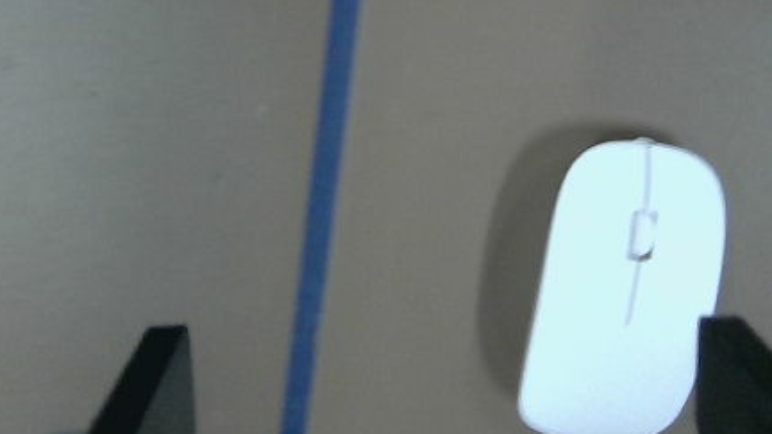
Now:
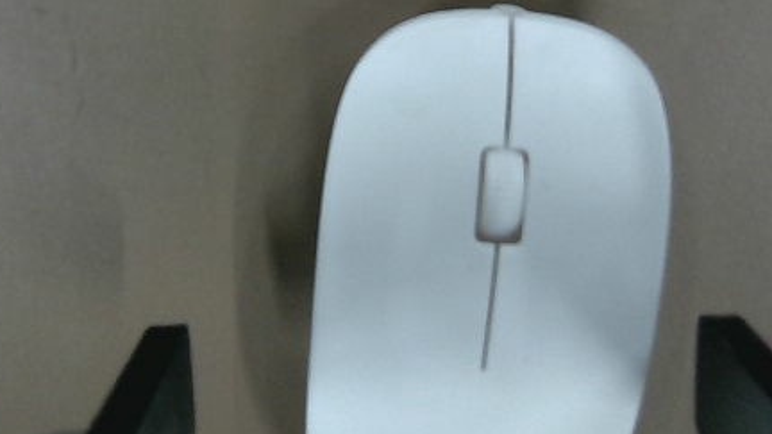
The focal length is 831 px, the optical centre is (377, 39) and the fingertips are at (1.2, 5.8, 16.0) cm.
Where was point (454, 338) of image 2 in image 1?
[611, 307]
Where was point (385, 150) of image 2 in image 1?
[584, 209]
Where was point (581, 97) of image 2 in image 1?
[683, 186]
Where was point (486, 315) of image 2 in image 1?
[631, 296]
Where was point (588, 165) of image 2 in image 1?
[685, 223]
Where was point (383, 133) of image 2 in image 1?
[583, 199]
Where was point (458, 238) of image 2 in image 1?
[618, 256]
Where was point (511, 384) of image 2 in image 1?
[641, 335]
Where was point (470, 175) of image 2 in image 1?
[627, 224]
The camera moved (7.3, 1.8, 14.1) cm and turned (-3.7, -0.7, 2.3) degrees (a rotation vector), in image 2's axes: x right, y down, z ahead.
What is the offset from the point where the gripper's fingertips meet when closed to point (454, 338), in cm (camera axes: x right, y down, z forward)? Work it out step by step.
Same point in image 1: (611, 307)
Lens distortion: small
Corrected for the turn = (611, 307) rotated by (3.7, 0.7, -2.3) degrees = (627, 240)
Shift in x = 627 - 454 = 173 px
Pixels from centre = 627 - 377 = 250 px
Depth = (focal length * move right - pixels from centre * move ahead) / shift = (831 * 7.3 - 250 * 14.1) / 173 = (6066.3 - 3525) / 173 = 2541.3 / 173 = 14.7 cm
Right of the camera = (x - centre x) * depth / focal length = (454 - 377) * 14.7 / 831 = 1.4 cm
Down from the camera = (y - centre y) * depth / focal length = (338 - 39) * 14.7 / 831 = 5.3 cm
From the fingertips = (right, down, depth) - fingertips = (1.4, 5.3, 14.7) - (1.2, 5.8, 16.0) = (0.2, -0.5, -1.3) cm
Between the fingers? yes
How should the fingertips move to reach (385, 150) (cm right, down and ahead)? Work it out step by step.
Same point in image 1: (584, 209)
Lens distortion: small
Corrected for the turn = (584, 209) rotated by (3.7, 0.7, -2.3) degrees = (598, 146)
Shift in x = 598 - 385 = 213 px
Pixels from centre = 598 - 377 = 221 px
Depth = (focal length * move right - pixels from centre * move ahead) / shift = (831 * 7.3 - 221 * 14.1) / 213 = (6066.3 - 3116.1) / 213 = 2950.2 / 213 = 13.9 cm
Right of the camera = (x - centre x) * depth / focal length = (385 - 377) * 13.9 / 831 = 0.1 cm
Down from the camera = (y - centre y) * depth / focal length = (150 - 39) * 13.9 / 831 = 1.9 cm
From the fingertips = (right, down, depth) - fingertips = (0.1, 1.9, 13.9) - (1.2, 5.8, 16.0) = (-1.1, -3.9, -2.1) cm
Between the fingers? no
